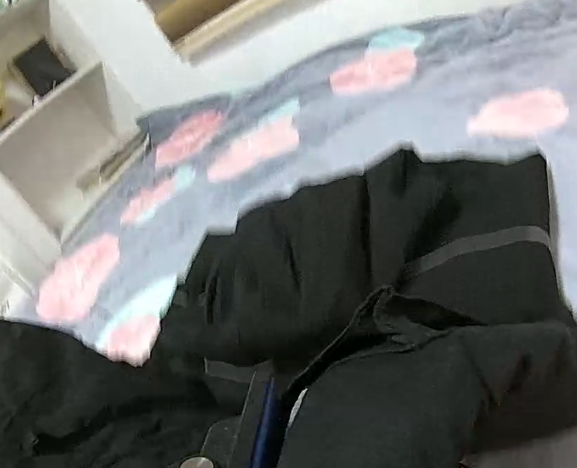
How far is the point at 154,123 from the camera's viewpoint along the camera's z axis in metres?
1.426

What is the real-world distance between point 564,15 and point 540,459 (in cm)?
82.6

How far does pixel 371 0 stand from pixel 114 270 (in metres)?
0.876

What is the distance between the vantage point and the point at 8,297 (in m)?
1.054

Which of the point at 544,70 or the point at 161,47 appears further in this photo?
the point at 161,47

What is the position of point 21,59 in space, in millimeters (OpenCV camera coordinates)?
(-906, -612, 1165)

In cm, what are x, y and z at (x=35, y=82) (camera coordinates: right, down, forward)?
(-85.8, -53.2, 121.1)

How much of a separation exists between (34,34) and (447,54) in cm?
140.8

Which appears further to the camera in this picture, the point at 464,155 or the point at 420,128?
the point at 420,128

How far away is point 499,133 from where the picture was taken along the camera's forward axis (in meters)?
0.531

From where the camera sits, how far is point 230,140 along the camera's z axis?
42.38 inches

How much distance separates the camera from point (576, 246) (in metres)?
0.338

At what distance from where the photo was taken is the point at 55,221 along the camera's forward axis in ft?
4.289

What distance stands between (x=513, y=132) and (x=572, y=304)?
303mm

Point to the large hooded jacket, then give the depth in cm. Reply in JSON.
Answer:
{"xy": [376, 260], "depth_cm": 39.2}

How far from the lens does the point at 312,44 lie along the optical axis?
1091 mm

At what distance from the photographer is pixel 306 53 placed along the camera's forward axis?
3.673 ft

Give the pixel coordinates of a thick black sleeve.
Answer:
[390, 441]

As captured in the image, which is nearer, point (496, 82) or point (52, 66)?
point (496, 82)
